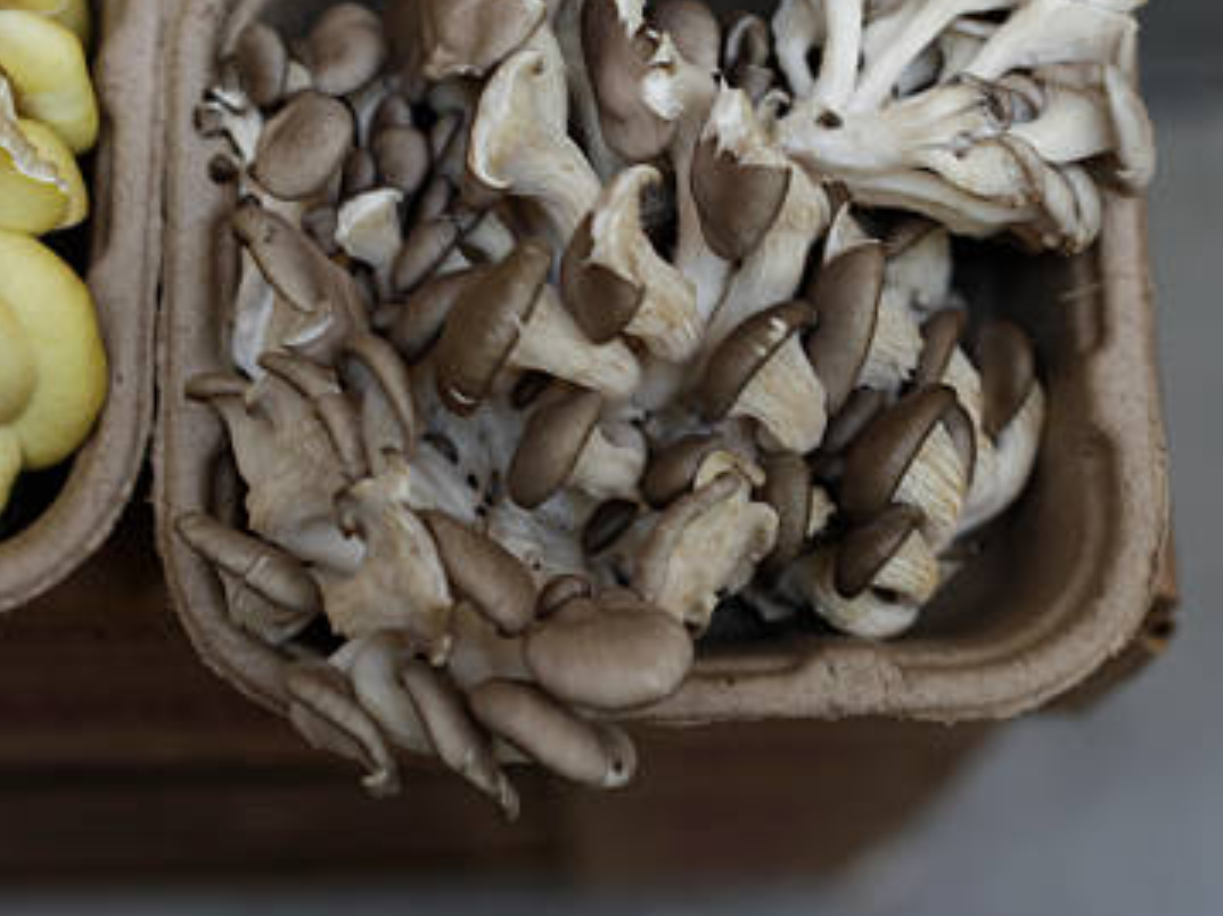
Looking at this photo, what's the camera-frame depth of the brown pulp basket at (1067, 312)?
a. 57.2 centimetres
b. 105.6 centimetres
a
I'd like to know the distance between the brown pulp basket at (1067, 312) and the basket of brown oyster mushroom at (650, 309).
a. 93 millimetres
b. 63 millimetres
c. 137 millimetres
a
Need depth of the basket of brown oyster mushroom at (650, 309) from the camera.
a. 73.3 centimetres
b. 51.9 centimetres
b
